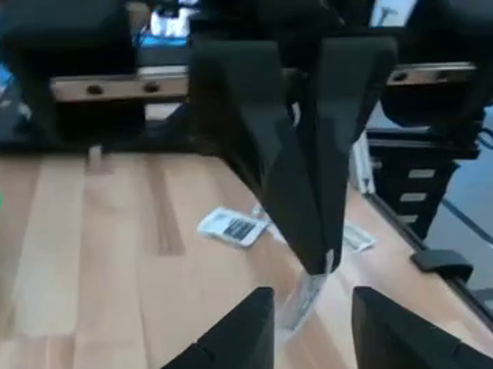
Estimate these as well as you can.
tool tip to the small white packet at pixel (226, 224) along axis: 32.2 centimetres
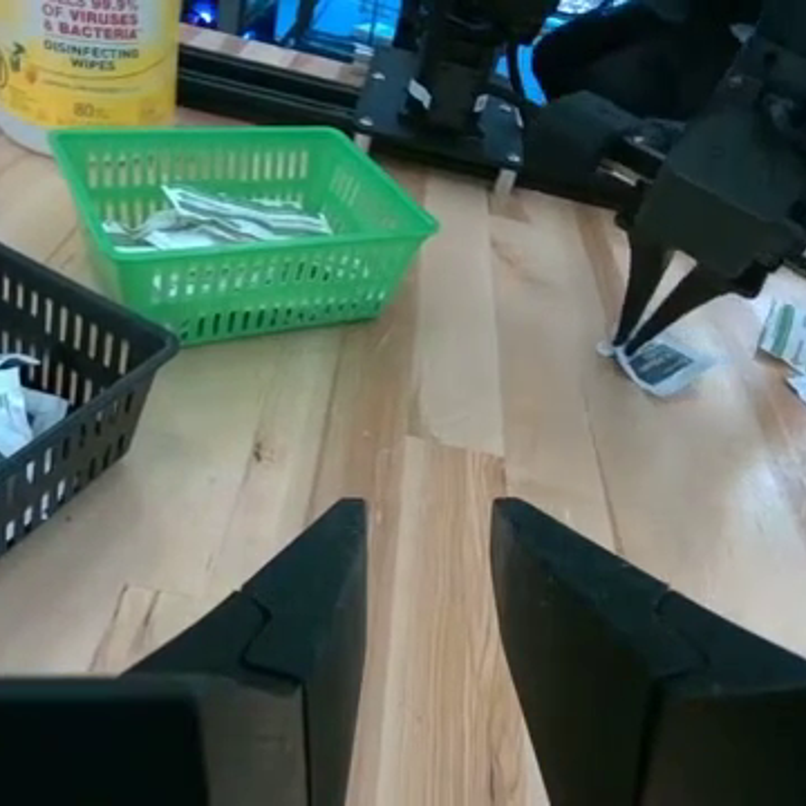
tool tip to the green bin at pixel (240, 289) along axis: 21.7 centimetres
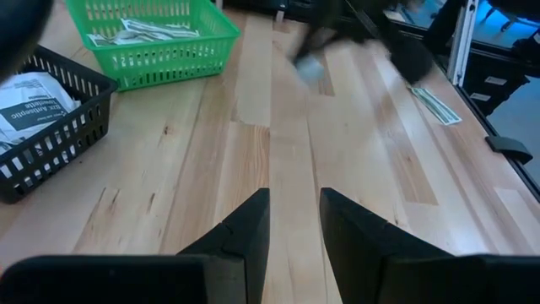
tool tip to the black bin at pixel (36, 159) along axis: 7.3 centimetres
